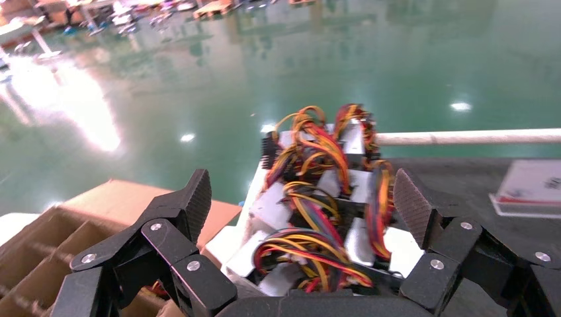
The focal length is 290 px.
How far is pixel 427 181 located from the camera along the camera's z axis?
1.908 feet

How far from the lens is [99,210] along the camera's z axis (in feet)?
1.924

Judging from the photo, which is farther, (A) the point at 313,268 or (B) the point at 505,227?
(B) the point at 505,227

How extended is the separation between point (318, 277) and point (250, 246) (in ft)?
0.321

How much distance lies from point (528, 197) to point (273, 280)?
1.535 feet

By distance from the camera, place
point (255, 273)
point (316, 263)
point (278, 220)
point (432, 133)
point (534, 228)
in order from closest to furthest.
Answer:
point (316, 263) → point (255, 273) → point (278, 220) → point (534, 228) → point (432, 133)

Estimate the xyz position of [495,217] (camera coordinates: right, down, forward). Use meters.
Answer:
(0.368, 0.097, 0.494)

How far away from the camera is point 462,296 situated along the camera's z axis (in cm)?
41.1

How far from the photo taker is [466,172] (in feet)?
1.921

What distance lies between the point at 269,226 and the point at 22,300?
0.425 m

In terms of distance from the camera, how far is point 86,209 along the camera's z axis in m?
0.593

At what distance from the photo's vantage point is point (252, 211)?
0.405m

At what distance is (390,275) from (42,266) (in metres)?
0.578

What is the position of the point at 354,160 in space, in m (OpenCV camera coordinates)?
(0.118, -0.002, 0.472)

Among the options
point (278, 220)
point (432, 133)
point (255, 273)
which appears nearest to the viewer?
point (255, 273)

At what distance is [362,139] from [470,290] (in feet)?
0.909

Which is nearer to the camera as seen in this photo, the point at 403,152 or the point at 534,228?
the point at 534,228

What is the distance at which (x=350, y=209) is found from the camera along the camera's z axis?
0.392 meters

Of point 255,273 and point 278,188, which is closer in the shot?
point 255,273

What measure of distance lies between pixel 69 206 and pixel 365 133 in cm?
63.8

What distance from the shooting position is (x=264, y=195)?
421 mm

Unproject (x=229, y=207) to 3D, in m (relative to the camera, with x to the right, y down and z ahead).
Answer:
(-0.107, 0.091, 0.580)

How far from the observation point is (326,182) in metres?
0.427
